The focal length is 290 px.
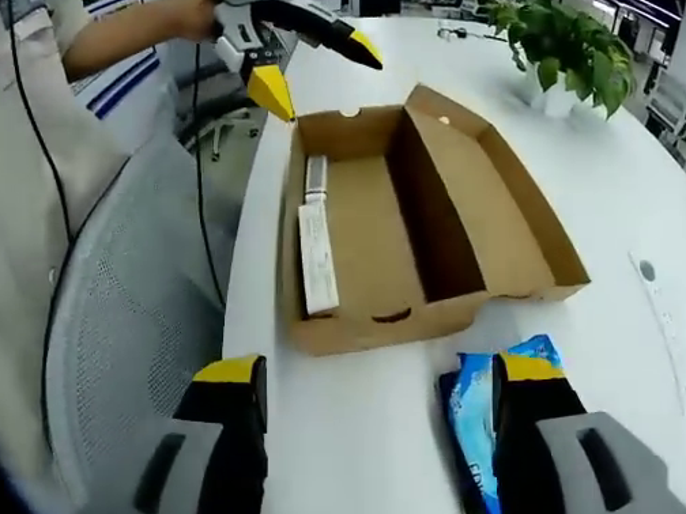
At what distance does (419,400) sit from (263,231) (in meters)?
0.272

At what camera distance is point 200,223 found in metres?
0.354

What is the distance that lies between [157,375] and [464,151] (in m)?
0.470

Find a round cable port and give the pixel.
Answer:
(644, 269)

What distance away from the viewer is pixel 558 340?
0.239 m

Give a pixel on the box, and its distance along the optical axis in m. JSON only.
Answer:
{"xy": [349, 206], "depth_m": 0.369}

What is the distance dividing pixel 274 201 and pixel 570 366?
0.430 meters

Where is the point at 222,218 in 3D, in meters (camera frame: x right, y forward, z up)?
(-0.179, 0.395, 0.054)

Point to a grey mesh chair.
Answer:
(119, 320)

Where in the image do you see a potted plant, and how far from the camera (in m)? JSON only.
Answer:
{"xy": [568, 41], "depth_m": 0.295}

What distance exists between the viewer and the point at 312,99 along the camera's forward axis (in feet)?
1.865

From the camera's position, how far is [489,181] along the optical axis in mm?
323

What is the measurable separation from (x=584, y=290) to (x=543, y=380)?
300 millimetres

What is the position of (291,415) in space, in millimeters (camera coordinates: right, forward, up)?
(-52, 242, -152)

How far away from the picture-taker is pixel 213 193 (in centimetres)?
37.8

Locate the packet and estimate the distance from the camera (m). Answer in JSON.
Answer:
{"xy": [475, 437], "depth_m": 0.177}

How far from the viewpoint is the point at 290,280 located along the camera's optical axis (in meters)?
0.238

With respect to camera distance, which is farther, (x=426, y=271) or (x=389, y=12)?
(x=389, y=12)

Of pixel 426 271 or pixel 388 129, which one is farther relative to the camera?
pixel 388 129

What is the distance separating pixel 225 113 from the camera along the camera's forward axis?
1876mm

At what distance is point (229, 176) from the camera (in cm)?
167.4

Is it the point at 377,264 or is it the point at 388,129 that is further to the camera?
the point at 388,129
